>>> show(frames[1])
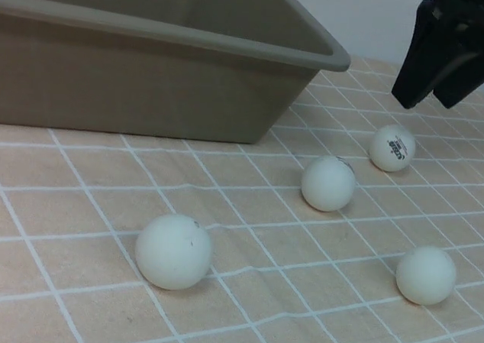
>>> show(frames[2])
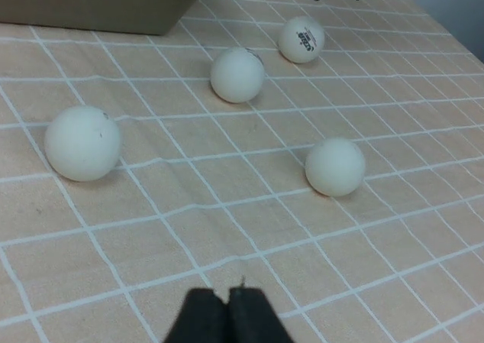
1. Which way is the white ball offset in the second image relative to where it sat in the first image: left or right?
left
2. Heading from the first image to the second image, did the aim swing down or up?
down
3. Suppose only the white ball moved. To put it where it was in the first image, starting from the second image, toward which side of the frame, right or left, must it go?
right
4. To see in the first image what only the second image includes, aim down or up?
down
